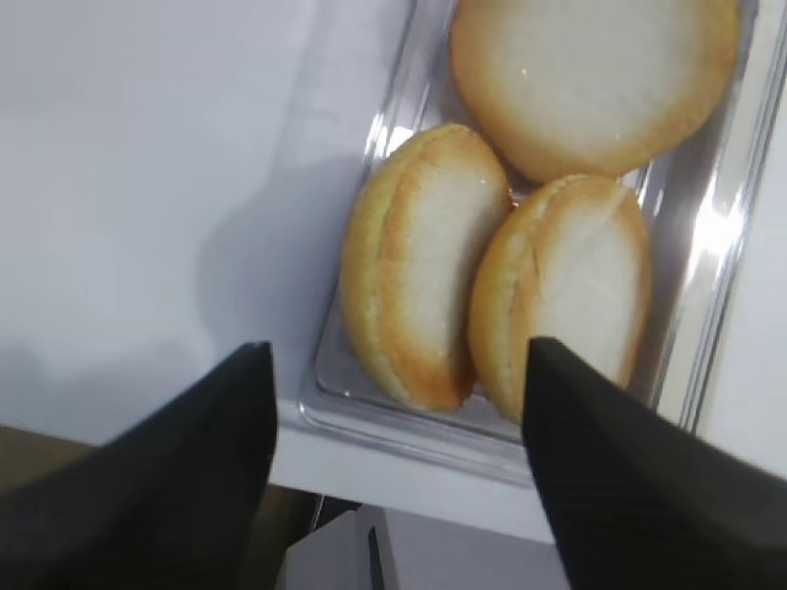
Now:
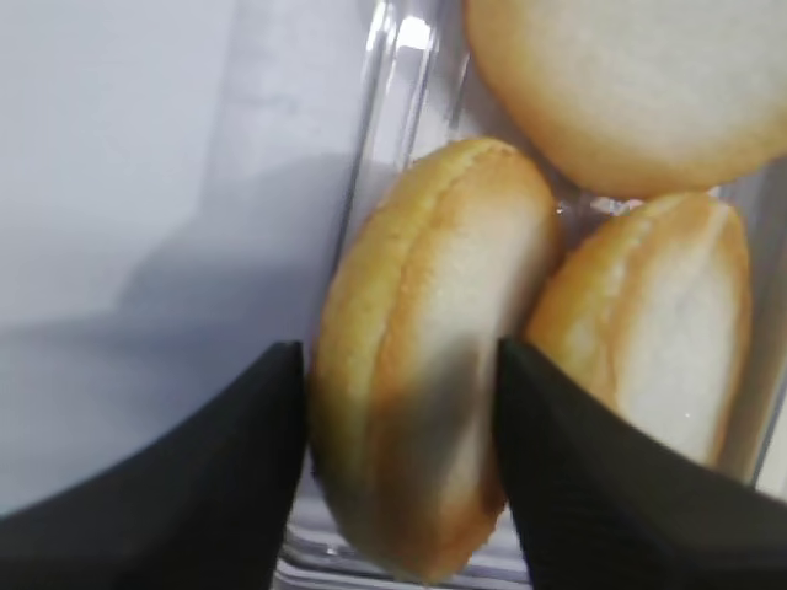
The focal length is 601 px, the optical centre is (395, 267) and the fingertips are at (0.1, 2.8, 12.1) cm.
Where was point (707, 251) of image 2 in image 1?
[610, 214]
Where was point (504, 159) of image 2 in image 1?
[470, 138]
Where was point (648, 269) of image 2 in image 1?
[564, 211]
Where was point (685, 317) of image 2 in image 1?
[592, 253]
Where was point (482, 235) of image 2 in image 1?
[454, 179]
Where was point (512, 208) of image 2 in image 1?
[475, 170]
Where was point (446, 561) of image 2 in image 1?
[437, 397]
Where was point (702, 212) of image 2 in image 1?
[606, 187]
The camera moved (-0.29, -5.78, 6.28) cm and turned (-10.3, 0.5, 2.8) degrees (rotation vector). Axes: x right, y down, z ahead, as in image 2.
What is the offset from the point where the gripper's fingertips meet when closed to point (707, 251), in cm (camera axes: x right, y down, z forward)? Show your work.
Same point in image 1: (610, 214)
Lens distortion: small
With the camera's turn undone = (610, 214) rotated by (10.3, -0.5, -2.8) degrees = (606, 92)
Disparity in y = 92 − 251 = -159 px
Pixels from centre = 92 − 267 = -175 px
Depth = (focal length × move down − pixels from centre × move ahead) ÷ disparity = (601 × (-5.78) − (-175) × 6.28) ÷ (-159) = (-3473.78 − (-1099)) ÷ (-159) = -2374.78 ÷ (-159) = 14.9 cm
Right of the camera = (x − centre x) × depth ÷ focal length = (707 − 395) × 14.9 ÷ 601 = 7.7 cm
Down from the camera = (y − centre y) × depth ÷ focal length = (251 − 267) × 14.9 ÷ 601 = -0.4 cm
Offset = (right, down, depth) − fingertips = (7.7, -0.4, 14.9) − (0.1, 2.8, 12.1) = (7.6, -3.2, 2.8) cm
If I closed now, would that point be between the fingertips? no
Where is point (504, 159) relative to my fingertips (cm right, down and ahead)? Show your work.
Same point in image 1: (470, 138)
Lens distortion: small
With the camera's turn undone = (470, 138) rotated by (10.3, -0.5, -2.8) degrees = (459, 16)
Disparity in y = 16 − 159 = -143 px
Pixels from centre = 16 − 267 = -251 px
Depth = (focal length × move down − pixels from centre × move ahead) ÷ disparity = (601 × (-5.78) − (-251) × 6.28) ÷ (-143) = (-3473.78 − (-1576.28)) ÷ (-143) = -1897.5 ÷ (-143) = 13.3 cm
Right of the camera = (x − centre x) × depth ÷ focal length = (504 − 395) × 13.3 ÷ 601 = 2.4 cm
Down from the camera = (y − centre y) × depth ÷ focal length = (159 − 267) × 13.3 ÷ 601 = -2.4 cm
Offset = (right, down, depth) − fingertips = (2.4, -2.4, 13.3) − (0.1, 2.8, 12.1) = (2.3, -5.2, 1.2) cm
If I closed now, would that point be between the fingertips? no
